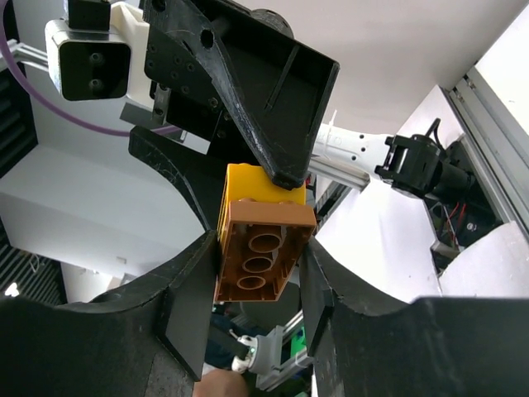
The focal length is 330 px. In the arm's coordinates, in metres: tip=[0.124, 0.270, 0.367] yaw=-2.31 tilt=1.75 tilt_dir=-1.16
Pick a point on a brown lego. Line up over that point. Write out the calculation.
Brown lego: pixel (260, 256)
Going straight down, the gripper lands: right of the picture
Error right in the picture ≈ 0.003 m
Error up in the picture ≈ -0.020 m
Picture right, in the arm's axes = (cos(yaw), sin(yaw)) = (cos(-2.31), sin(-2.31)) = (-0.674, -0.739)
Picture up, in the arm's axes = (-sin(yaw), cos(yaw)) = (0.739, -0.674)
Move = error right × picture right + error up × picture up = 0.003 × (-0.674, -0.739) + (-0.020) × (0.739, -0.674) = (-0.017, 0.011) m
Goal = tip + move = (0.124, 0.270) + (-0.017, 0.011) = (0.107, 0.281) m
Distance to move = √((-0.017)² + 0.011²) = 0.02025 m
Lined up before moving (within 0.02 m)? 0.02025 ≥ 0.02, so no
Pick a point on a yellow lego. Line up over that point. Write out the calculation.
Yellow lego: pixel (252, 182)
Going straight down, the gripper lands: right of the picture
Error right in the picture ≈ 0.028 m (as if seen from straight overhead; perspective puts the point's pixel left of the landing spot)
Error up in the picture ≈ -0.012 m
Picture right, in the arm's axes = (cos(yaw), sin(yaw)) = (cos(-2.31), sin(-2.31)) = (-0.674, -0.739)
Picture up, in the arm's axes = (-sin(yaw), cos(yaw)) = (0.739, -0.674)
Move = error right × picture right + error up × picture up = 0.028 × (-0.674, -0.739) + (-0.012) × (0.739, -0.674) = (-0.028, -0.013) m
Goal = tip + move = (0.124, 0.270) + (-0.028, -0.013) = (0.096, 0.257) m
Distance to move = √((-0.028)² + (-0.013)²) = 0.031 m
Lined up before moving (within 0.02 m)? 0.031 ≥ 0.02, so no
